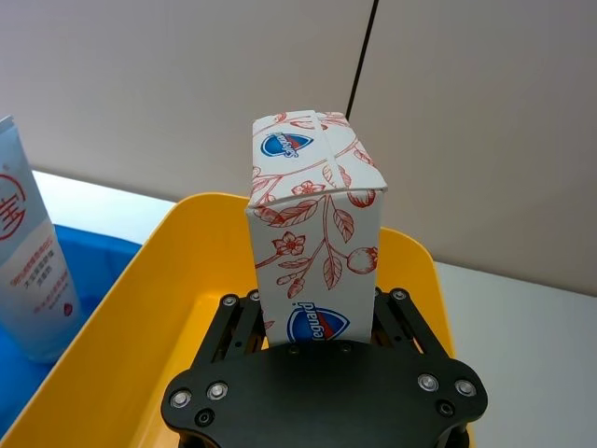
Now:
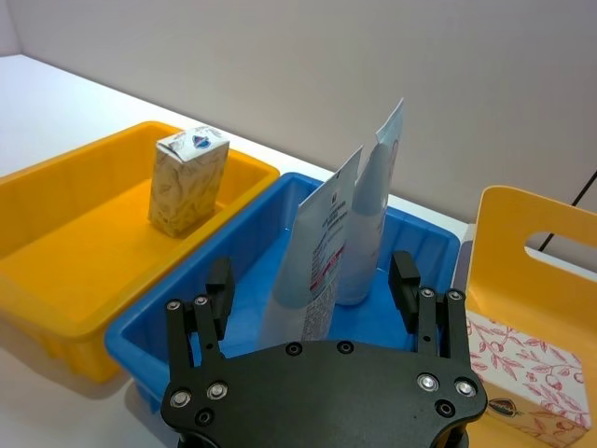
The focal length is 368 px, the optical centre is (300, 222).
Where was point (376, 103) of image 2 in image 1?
[101, 92]
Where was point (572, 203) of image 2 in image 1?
hidden
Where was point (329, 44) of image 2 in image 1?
[15, 22]
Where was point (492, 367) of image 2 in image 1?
hidden
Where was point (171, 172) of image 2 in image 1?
out of view
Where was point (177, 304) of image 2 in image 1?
on the gripper
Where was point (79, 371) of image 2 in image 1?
out of view
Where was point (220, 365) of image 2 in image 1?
on the gripper
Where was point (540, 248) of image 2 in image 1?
hidden
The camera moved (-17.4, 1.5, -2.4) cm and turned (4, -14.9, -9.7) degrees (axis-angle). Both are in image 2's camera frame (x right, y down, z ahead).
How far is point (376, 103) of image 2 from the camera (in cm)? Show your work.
Match in image 1: (101, 92)
Lens distortion: small
With the camera's turn undone = (101, 92) rotated by (-4, 14.9, 9.7) degrees = (233, 110)
Shift in x = 233 - 376 = -143 px
Pixels from centre = 233 - 300 = -67 px
Depth = (focal length * move right - pixels from centre * move ahead) / shift = (368 * (-17.4) - (-67) * (-2.4)) / (-143) = (-6403.2 - 160.8) / (-143) = -6564 / (-143) = 45.9 cm
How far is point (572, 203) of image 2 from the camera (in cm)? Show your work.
Match in image 1: hidden, so can't triangulate
Estimated depth ≈ 41.8 cm
